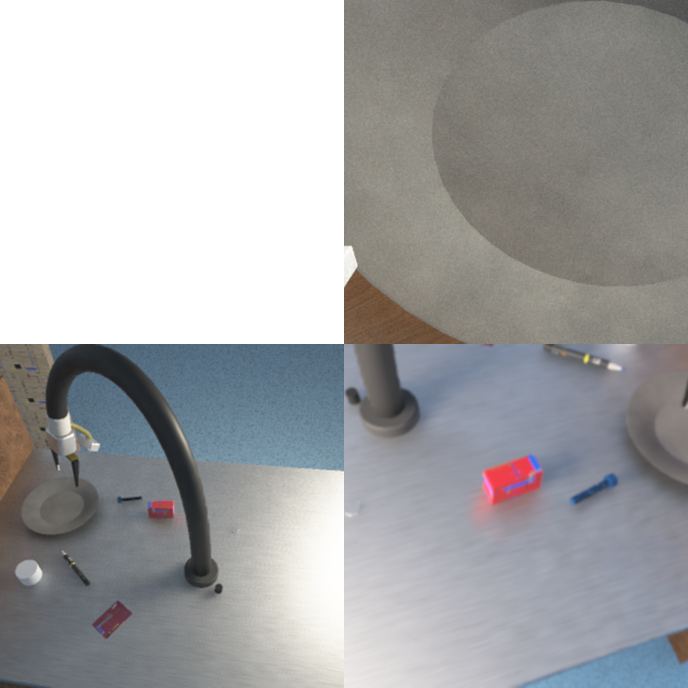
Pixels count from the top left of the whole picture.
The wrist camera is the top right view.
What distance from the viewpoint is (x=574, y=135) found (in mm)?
204

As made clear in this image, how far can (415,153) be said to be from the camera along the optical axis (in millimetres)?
225

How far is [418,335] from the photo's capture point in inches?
12.34

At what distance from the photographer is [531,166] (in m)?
0.22

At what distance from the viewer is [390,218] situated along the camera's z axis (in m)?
0.24
